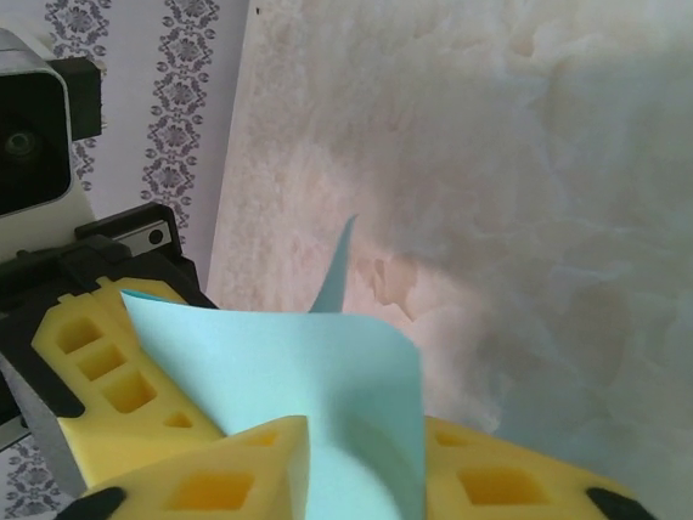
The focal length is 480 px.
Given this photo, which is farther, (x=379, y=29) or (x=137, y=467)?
(x=379, y=29)

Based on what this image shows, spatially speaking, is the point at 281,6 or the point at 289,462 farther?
the point at 281,6

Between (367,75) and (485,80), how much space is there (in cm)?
11.1

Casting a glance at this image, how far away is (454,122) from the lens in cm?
19.3

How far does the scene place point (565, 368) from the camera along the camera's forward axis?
13.3cm

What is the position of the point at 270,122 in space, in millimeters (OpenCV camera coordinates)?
(-73, -134, 464)

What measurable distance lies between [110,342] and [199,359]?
3.2 cm

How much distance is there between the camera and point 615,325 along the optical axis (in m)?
0.121

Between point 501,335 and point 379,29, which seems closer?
point 501,335

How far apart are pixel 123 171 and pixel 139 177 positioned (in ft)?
0.070

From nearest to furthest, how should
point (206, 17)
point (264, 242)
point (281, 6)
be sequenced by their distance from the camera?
1. point (264, 242)
2. point (281, 6)
3. point (206, 17)

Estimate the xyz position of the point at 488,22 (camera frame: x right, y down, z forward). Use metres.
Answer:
(0.054, -0.091, 0.180)

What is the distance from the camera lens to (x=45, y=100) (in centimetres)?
11.2

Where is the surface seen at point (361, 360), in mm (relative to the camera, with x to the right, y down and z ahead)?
(3, 16, 79)

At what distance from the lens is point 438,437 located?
80mm

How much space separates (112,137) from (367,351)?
67.5 cm

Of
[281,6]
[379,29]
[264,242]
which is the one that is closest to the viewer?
[379,29]

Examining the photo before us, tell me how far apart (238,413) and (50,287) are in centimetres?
7.1

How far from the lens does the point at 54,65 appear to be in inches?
4.72

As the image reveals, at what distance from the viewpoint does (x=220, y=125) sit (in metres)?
0.690

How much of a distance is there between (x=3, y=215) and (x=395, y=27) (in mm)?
203

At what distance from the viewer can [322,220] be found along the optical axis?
1.026 ft

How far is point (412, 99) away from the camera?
0.738ft
